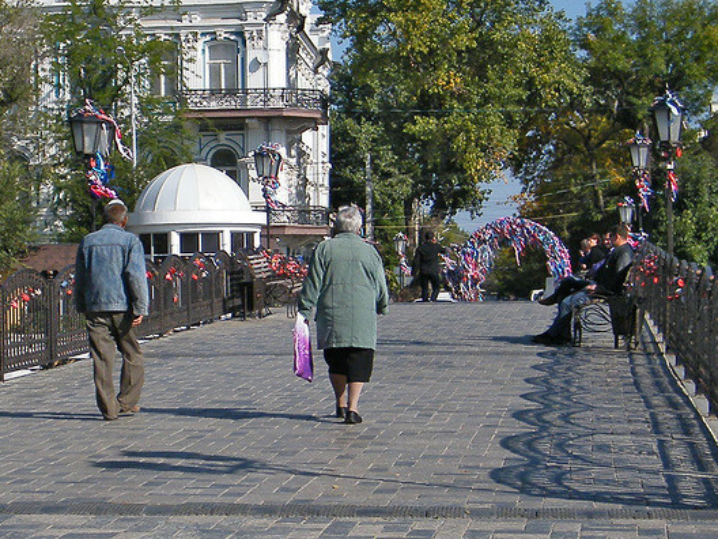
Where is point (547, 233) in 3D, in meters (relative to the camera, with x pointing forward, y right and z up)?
(40.74, 5.70, 1.09)

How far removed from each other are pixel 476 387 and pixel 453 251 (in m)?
27.1

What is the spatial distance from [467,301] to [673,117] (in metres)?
12.4

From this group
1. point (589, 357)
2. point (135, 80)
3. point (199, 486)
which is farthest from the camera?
point (135, 80)

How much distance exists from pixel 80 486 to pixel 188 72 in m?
45.2

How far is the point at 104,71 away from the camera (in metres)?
47.2

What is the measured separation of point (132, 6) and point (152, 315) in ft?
107

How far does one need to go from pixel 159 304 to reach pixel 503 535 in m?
14.3

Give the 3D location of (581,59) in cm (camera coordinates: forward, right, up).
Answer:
(5948, 984, 930)

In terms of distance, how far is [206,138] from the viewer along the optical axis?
5267 cm

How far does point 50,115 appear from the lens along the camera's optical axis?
4480 cm

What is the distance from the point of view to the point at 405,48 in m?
50.0

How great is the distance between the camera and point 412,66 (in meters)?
51.2

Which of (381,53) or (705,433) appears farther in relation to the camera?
(381,53)

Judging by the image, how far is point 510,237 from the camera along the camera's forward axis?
40.2 meters

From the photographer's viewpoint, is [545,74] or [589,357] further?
[545,74]

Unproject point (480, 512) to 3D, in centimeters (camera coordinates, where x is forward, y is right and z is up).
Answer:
(726, 66, -131)

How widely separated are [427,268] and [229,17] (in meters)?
22.4

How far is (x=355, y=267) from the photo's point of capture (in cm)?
1073

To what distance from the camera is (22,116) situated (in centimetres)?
3904

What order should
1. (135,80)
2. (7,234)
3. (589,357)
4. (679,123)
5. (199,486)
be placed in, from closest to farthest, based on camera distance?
(199,486), (589,357), (679,123), (7,234), (135,80)

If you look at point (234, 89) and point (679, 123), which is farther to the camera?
point (234, 89)

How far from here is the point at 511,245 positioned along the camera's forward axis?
4044 cm
